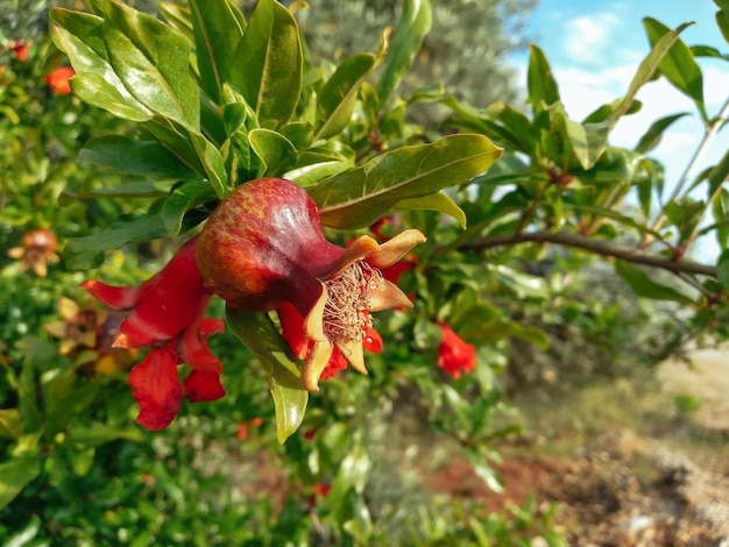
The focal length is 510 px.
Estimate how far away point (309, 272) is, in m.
0.13
